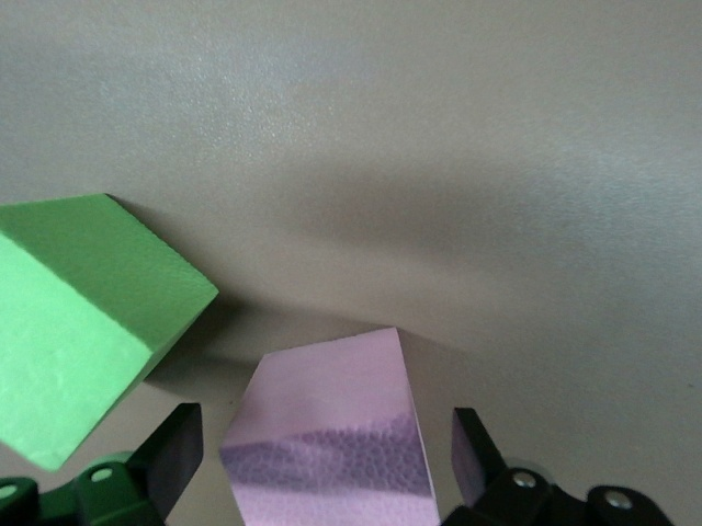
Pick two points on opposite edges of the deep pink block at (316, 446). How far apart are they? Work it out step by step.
Actual size ≈ 5.8 cm
Endpoints: (225, 466), (417, 425)
Size in the image = √((417 - 225)² + (466 - 425)²) = 196 px
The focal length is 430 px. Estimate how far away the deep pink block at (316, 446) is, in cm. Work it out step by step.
Distance from the camera = focal length × actual size / size in the image = 430 × 5.8 / 196 = 12.7 cm
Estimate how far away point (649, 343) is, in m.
0.180
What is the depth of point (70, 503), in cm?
9.9
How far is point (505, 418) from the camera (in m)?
0.191
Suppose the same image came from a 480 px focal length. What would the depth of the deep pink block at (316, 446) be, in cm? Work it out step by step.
Distance from the camera = focal length × actual size / size in the image = 480 × 5.8 / 196 = 14.2 cm
